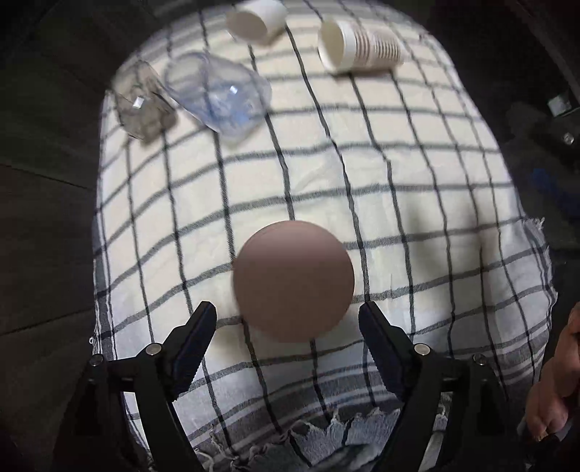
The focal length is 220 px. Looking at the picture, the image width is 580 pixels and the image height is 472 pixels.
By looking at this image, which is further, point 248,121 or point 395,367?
point 248,121

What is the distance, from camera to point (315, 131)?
0.22 meters

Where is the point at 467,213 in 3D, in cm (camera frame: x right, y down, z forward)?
(22.3, -4.1, 20.9)

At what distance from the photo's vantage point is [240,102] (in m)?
0.17

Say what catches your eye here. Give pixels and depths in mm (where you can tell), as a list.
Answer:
- checked cloth (399,174): 214 mm
- clear cups (218,98)
- white paper cups (359,49)
- brown cup (293,281)

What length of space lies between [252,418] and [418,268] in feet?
0.84

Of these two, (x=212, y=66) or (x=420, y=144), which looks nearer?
(x=212, y=66)

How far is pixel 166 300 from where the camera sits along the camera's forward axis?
0.21m

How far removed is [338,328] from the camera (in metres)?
0.21

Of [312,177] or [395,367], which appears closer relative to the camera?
[395,367]

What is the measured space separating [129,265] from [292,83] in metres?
0.29

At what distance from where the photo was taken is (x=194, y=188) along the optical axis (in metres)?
0.22

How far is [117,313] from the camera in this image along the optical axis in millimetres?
202

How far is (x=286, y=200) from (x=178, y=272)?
136 millimetres

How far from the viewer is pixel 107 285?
0.21 metres

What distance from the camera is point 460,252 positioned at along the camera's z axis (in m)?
0.21

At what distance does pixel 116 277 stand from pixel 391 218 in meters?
0.32

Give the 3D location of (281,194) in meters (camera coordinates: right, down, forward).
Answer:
(-0.006, -0.051, 0.216)
